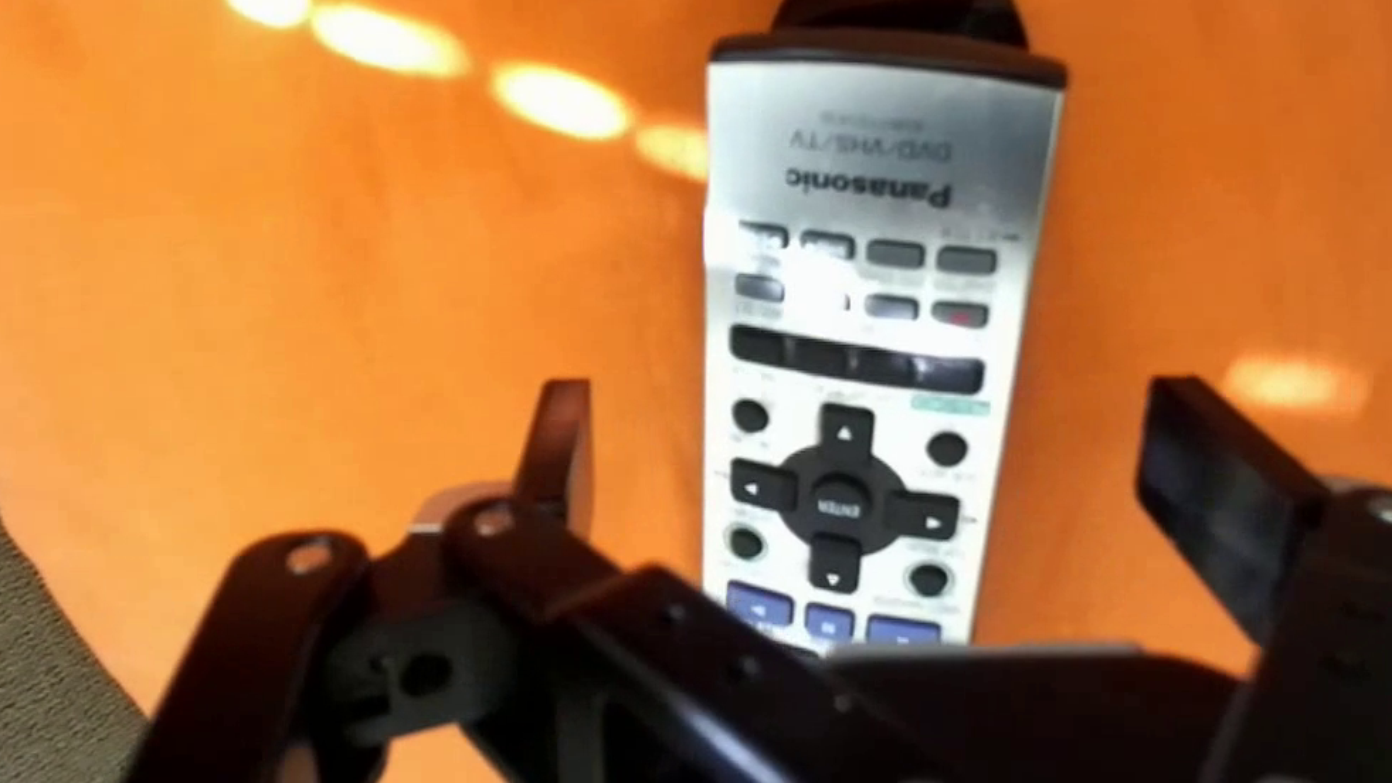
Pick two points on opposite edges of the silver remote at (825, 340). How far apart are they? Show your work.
Actual span: about 4.8 cm
Opposite edges: (707, 337), (1020, 345)
Span in the image = sqrt((1020 - 707)^2 + (345 - 337)^2) = 313 px
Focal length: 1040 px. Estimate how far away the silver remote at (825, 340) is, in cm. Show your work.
Distance from the camera = focal length * actual span / span in the image = 1040 * 4.8 / 313 = 15.9 cm
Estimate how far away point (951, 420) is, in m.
0.161
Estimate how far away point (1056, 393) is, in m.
0.211
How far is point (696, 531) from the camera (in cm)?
22.7
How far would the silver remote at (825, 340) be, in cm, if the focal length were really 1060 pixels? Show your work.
Distance from the camera = focal length * actual span / span in the image = 1060 * 4.8 / 313 = 16.3 cm
